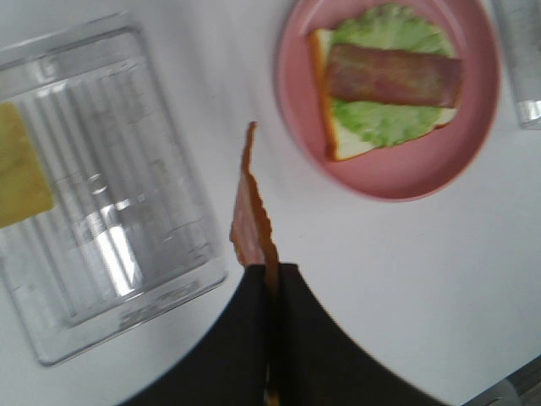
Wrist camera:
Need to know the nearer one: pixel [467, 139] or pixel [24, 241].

Pixel [24, 241] is closer to the camera.

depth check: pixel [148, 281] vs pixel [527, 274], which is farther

Pixel [527, 274].

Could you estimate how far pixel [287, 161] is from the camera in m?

It's 0.364 m away.

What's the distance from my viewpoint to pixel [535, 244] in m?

0.440 m from the camera.

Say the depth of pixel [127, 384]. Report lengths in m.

I'd estimate 0.333 m.

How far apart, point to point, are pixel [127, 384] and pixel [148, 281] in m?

About 0.082 m, straight-line.

